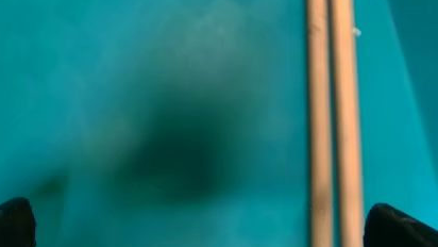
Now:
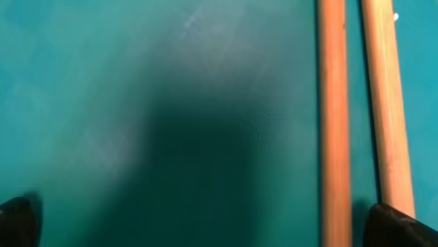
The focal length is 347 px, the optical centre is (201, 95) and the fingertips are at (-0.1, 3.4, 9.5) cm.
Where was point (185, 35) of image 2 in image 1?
[195, 36]
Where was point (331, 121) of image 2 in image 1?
[316, 110]
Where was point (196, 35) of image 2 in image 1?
[204, 37]
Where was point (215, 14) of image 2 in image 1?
[219, 20]
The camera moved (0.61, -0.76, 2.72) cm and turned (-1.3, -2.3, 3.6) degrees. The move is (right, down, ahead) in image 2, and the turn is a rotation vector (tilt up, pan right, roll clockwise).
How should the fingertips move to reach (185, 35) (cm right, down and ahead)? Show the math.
Match in image 1: (195, 36)
Lens distortion: small
Without the rotation = (195, 36) rotated by (1.3, 2.3, -3.6) degrees = (205, 28)
Shift in x = 205 − 185 = 20 px
Pixels from centre = 205 − 201 = 4 px
Depth = (focal length × move right − pixels from centre × move ahead) ÷ shift = (347 × 0.61 − 4 × 2.72) ÷ 20 = (211.67 − 10.88) ÷ 20 = 200.79 ÷ 20 = 10.0 cm
Right of the camera = (x − centre x) × depth ÷ focal length = (185 − 201) × 10.0 ÷ 347 = -0.5 cm
Down from the camera = (y − centre y) × depth ÷ focal length = (35 − 95) × 10.0 ÷ 347 = -1.7 cm
From the fingertips = (right, down, depth) − fingertips = (-0.5, -1.7, 10.0) − (-0.1, 3.4, 9.5) = (-0.4, -5.1, 0.5) cm
Between the fingers? no
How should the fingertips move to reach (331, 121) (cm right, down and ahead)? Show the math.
Match in image 1: (316, 110)
Lens distortion: small
Without the rotation = (316, 110) rotated by (1.3, 2.3, -3.6) degrees = (332, 94)
Shift in y = 94 − 121 = -27 px
Pixels from centre = 94 − 95 = -1 px
Depth = (focal length × move down − pixels from centre × move ahead) ÷ shift = (347 × (-0.76) − (-1) × 2.72) ÷ (-27) = (-263.72 − (-2.72)) ÷ (-27) = -261 ÷ (-27) = 9.7 cm
Right of the camera = (x − centre x) × depth ÷ focal length = (331 − 201) × 9.7 ÷ 347 = 3.6 cm
Down from the camera = (y − centre y) × depth ÷ focal length = (121 − 95) × 9.7 ÷ 347 = 0.7 cm
From the fingertips = (right, down, depth) − fingertips = (3.6, 0.7, 9.7) − (-0.1, 3.4, 9.5) = (3.7, -2.7, 0.2) cm
Between the fingers? no
